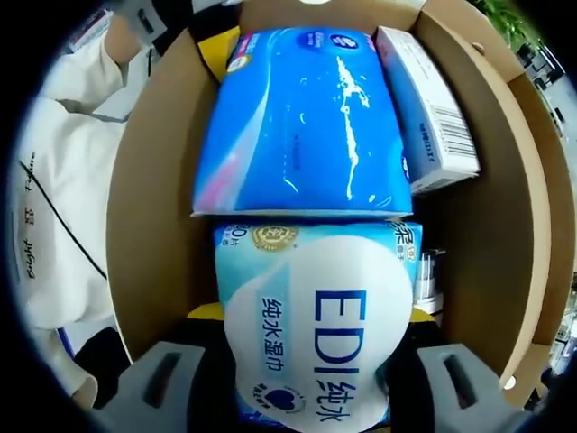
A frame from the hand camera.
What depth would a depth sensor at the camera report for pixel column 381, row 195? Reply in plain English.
Pixel column 381, row 195 appears at a camera distance of 6.8 cm.
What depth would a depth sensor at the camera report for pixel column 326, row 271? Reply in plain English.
Pixel column 326, row 271 appears at a camera distance of 6.4 cm.
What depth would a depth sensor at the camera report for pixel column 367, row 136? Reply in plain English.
Pixel column 367, row 136 appears at a camera distance of 7.0 cm.
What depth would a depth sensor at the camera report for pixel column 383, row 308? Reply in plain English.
Pixel column 383, row 308 appears at a camera distance of 5.9 cm.
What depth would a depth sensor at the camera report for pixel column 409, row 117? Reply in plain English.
Pixel column 409, row 117 appears at a camera distance of 7.4 cm.
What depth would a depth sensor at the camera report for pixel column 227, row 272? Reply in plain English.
Pixel column 227, row 272 appears at a camera distance of 7.5 cm.
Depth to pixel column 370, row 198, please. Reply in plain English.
Seen from the camera, pixel column 370, row 198 lies at a depth of 6.8 cm.
